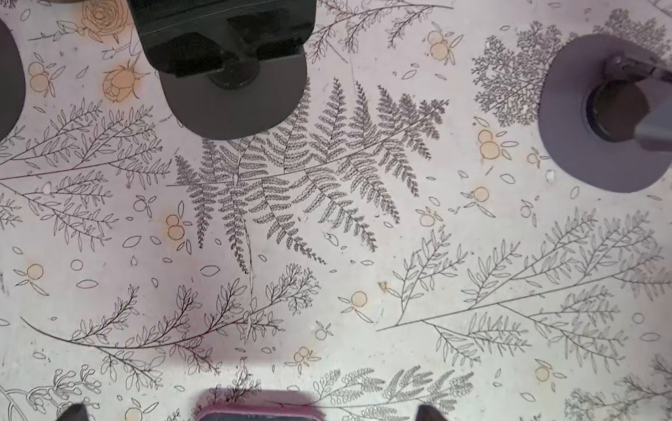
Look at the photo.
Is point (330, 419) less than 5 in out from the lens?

no

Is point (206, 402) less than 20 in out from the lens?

yes

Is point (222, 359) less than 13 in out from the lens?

yes

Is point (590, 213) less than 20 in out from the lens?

yes

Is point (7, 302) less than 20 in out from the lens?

yes

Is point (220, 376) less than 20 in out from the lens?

yes

